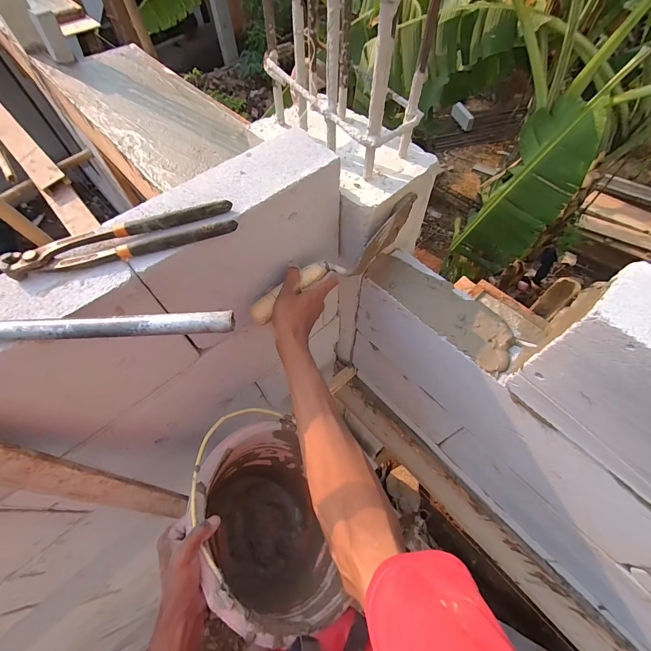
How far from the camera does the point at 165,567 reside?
0.400 meters

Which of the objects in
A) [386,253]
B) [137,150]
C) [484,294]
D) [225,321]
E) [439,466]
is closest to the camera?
[225,321]

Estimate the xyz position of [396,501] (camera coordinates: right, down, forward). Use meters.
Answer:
(0.562, 1.383, 2.575)

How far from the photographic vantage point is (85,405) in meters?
0.401

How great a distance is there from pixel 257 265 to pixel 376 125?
0.242 meters

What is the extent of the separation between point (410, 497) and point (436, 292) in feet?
8.284

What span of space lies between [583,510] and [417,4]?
2.263 meters

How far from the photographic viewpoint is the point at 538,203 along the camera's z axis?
5.632 ft

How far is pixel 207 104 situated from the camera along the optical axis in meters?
1.797

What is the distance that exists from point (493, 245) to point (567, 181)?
2.188 ft

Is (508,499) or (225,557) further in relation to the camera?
(508,499)

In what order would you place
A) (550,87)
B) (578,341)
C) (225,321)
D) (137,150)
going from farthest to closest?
1. (137,150)
2. (550,87)
3. (578,341)
4. (225,321)

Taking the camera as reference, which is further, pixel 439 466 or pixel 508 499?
pixel 439 466

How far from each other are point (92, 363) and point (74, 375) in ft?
0.069

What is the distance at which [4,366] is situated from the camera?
30.4 cm

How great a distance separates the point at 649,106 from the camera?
148.8cm

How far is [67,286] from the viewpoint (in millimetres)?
331

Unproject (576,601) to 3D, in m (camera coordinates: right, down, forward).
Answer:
(0.548, 0.603, 0.717)

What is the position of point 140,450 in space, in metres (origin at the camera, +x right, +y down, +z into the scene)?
(-0.313, 0.213, 0.556)

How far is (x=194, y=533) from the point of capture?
0.414 m

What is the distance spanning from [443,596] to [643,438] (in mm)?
272

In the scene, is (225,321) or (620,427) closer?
(225,321)

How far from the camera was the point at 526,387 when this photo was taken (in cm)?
43.7
